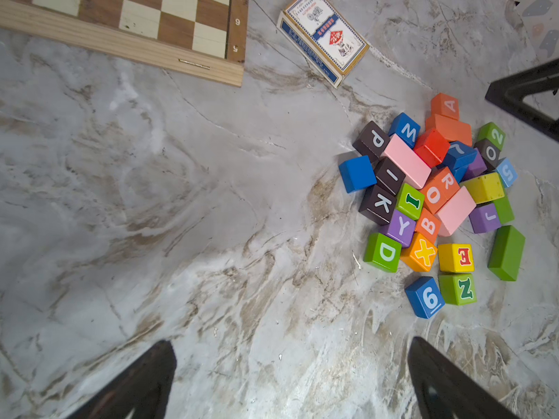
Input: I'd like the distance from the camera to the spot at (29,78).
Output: 0.190 metres.
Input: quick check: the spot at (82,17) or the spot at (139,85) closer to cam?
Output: The spot at (82,17).
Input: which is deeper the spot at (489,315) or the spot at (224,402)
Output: The spot at (489,315).
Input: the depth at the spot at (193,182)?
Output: 0.206 metres.
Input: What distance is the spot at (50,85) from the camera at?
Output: 0.193 metres.
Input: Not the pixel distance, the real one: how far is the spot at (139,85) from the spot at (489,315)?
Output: 0.430 metres.
